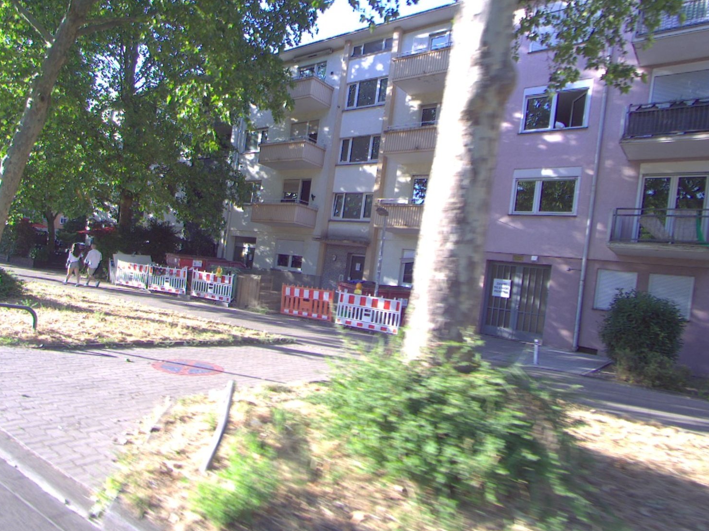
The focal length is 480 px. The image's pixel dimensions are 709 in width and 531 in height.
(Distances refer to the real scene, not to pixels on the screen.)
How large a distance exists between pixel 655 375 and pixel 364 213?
12.5 m

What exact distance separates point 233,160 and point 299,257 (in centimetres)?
740

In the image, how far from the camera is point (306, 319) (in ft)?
50.6

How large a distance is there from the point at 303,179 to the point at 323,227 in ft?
9.80

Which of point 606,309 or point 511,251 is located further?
point 511,251

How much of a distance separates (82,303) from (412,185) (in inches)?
505

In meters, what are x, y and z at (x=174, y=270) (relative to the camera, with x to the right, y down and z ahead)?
(-7.08, 0.19, 18.31)

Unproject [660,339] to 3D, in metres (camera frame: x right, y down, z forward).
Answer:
(7.33, 1.73, 11.83)

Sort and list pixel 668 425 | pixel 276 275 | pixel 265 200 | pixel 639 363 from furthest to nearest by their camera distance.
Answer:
pixel 265 200, pixel 276 275, pixel 639 363, pixel 668 425

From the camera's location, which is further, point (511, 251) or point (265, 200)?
point (265, 200)

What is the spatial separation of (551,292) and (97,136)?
18025 millimetres

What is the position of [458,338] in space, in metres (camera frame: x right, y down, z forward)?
(0.80, 0.55, 3.72)

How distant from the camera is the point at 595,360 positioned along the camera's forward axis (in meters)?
13.9

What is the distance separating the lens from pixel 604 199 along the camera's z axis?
1519cm

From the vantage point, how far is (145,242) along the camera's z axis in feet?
73.7

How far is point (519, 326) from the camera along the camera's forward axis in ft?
54.7

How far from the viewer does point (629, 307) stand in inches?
487

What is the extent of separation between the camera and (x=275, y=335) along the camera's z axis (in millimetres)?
10626

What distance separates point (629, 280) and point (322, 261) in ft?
38.6

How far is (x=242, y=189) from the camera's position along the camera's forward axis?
20.8 meters

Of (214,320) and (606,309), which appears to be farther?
(606,309)

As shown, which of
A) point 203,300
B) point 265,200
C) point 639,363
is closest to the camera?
point 639,363

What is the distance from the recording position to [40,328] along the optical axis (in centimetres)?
712
